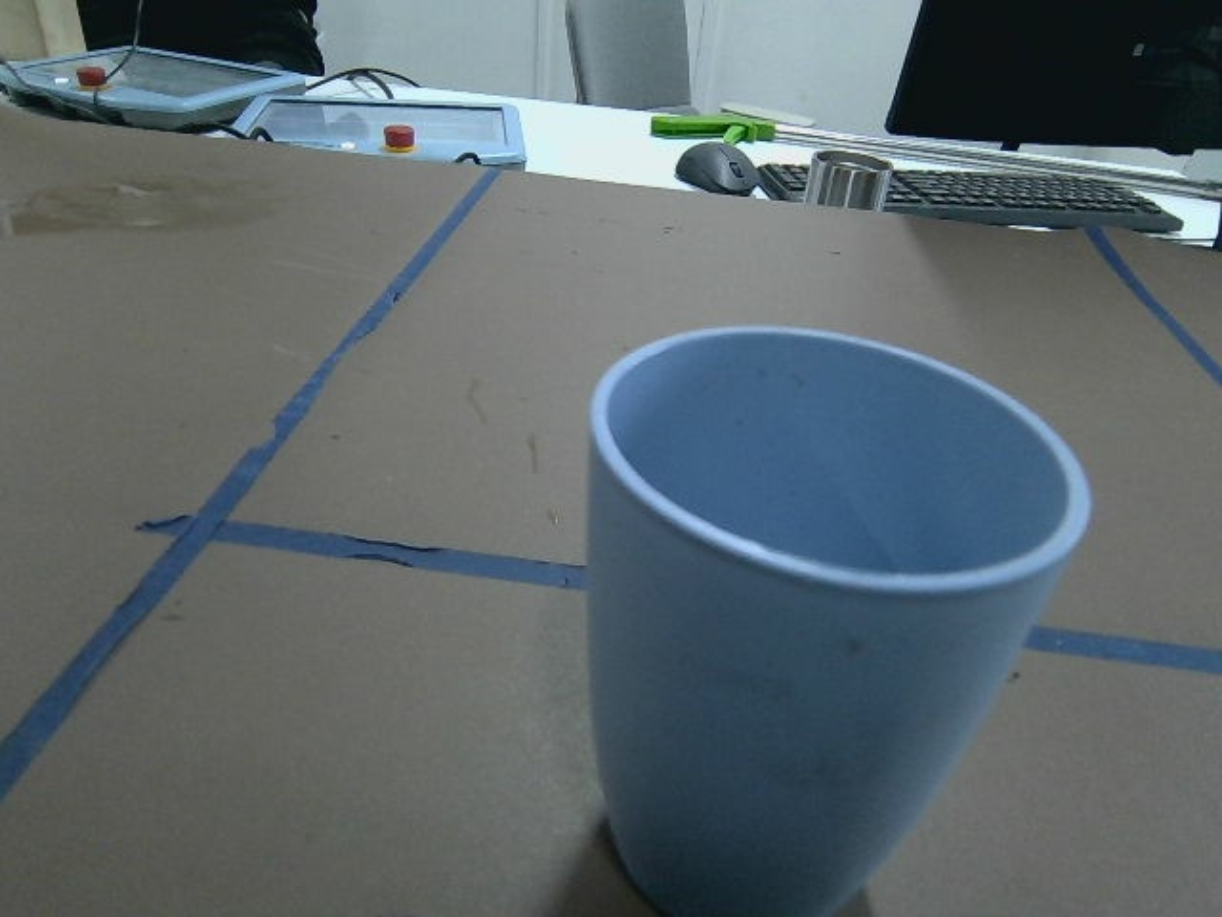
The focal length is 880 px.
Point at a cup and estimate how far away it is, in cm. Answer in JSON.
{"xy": [837, 526], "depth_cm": 18.7}
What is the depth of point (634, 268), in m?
0.48
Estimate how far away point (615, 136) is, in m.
1.10
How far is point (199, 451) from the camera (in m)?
0.30
